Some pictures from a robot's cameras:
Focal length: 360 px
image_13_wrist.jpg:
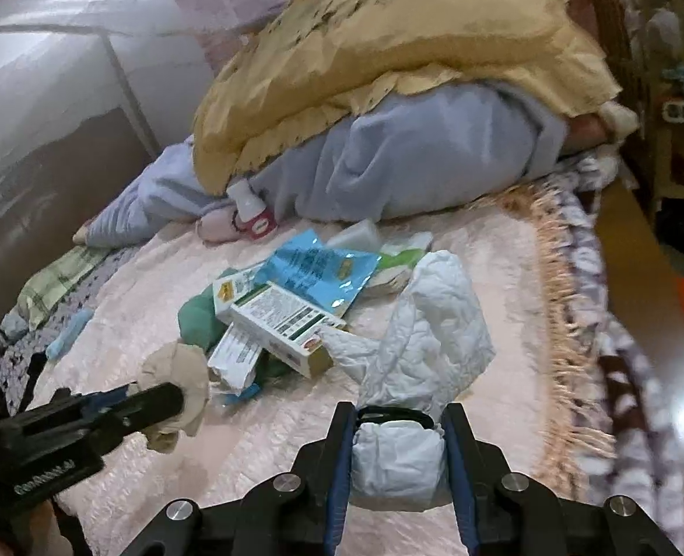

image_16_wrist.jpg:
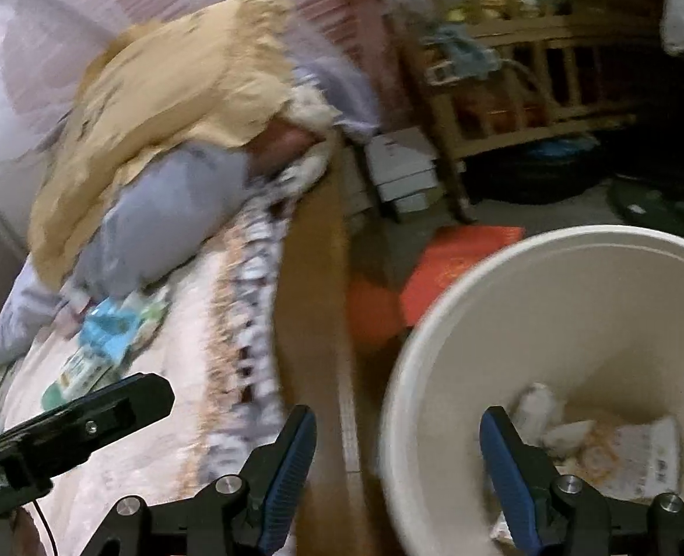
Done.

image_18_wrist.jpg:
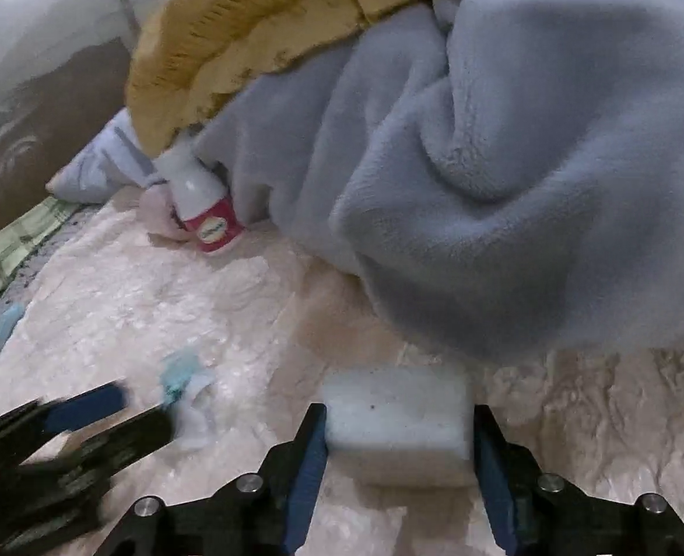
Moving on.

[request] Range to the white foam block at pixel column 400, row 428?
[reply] 9.6 centimeters
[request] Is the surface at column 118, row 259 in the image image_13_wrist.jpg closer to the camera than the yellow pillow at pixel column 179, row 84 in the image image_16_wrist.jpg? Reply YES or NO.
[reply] NO
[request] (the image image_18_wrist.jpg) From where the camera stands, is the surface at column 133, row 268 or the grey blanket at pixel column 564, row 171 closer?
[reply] the grey blanket at pixel column 564, row 171
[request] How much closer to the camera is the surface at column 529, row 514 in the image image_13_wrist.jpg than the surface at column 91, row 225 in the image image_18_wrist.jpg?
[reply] 53.7 centimeters
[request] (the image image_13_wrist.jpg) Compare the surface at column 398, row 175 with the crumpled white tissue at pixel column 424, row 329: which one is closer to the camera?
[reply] the crumpled white tissue at pixel column 424, row 329
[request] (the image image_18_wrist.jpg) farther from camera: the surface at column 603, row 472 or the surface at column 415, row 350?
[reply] the surface at column 415, row 350
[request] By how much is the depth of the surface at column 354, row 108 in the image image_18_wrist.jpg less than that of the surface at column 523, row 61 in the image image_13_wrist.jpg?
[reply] 14.4 centimeters
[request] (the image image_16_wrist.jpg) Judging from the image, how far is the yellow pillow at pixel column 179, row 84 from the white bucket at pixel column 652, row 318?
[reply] 56.0 centimeters
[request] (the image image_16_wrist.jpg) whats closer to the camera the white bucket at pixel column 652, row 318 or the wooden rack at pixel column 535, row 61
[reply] the white bucket
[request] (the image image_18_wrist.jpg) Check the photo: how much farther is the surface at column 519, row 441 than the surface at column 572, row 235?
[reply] 5.0 centimeters
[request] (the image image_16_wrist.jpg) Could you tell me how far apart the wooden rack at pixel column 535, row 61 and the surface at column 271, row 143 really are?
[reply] 71.3 centimeters
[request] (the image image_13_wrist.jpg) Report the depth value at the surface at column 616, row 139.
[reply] 32.7 centimeters
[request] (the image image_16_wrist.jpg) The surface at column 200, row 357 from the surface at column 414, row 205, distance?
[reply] 87.9 centimeters
